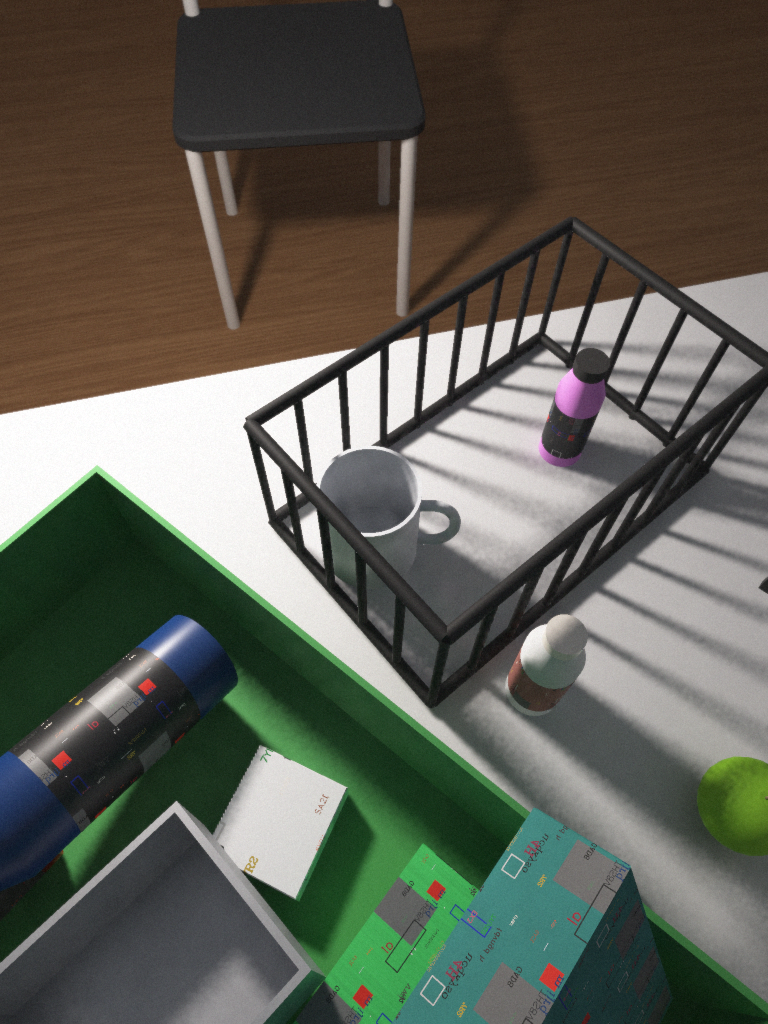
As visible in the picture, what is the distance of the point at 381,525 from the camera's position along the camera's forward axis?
28.25 inches

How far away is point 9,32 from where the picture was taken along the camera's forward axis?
224.7 cm

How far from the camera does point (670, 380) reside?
815 millimetres

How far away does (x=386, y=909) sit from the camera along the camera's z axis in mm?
504

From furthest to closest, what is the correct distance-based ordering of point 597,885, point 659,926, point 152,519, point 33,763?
point 152,519 → point 33,763 → point 659,926 → point 597,885

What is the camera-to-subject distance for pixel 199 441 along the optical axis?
0.769 meters

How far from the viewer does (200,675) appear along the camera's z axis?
56.1cm

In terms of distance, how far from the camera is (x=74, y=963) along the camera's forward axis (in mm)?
510

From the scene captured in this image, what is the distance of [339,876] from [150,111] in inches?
83.57

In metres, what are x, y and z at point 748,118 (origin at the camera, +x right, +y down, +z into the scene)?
(1.010, -1.091, 2.064)

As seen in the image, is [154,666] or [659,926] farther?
[154,666]

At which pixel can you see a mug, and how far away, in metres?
[380, 506], 0.724 metres

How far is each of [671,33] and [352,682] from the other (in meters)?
2.522

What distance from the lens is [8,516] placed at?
723 mm

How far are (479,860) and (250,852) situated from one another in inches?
6.87

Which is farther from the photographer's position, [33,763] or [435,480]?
[435,480]

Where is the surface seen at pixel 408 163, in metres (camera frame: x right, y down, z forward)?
(0.044, -0.632, 1.351)

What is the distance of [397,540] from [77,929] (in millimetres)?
354
